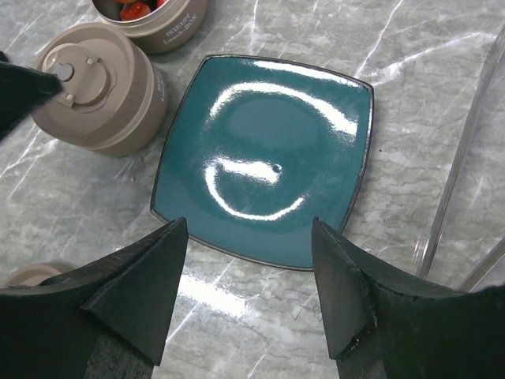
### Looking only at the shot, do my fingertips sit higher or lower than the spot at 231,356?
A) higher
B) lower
A) higher

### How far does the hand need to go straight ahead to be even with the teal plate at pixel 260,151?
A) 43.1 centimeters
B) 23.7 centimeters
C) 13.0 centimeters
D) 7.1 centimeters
C) 13.0 centimeters

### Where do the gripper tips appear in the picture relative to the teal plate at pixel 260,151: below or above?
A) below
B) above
A) below

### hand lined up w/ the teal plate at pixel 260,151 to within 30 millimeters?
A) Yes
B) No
B) No

